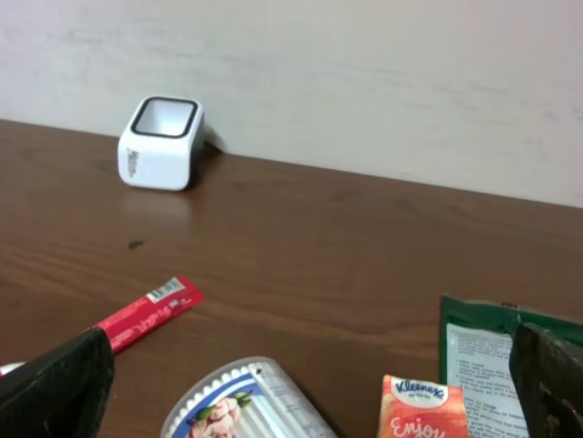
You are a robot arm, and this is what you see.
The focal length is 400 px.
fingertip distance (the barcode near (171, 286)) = 27.1 cm
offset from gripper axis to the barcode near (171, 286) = 11.6 cm left, 12.4 cm down
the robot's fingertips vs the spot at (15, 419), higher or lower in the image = higher
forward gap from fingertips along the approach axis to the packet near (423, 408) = 9.7 cm
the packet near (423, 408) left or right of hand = right
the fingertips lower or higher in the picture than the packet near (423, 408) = higher
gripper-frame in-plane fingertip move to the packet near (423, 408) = 7.1 cm right, 13.3 cm down
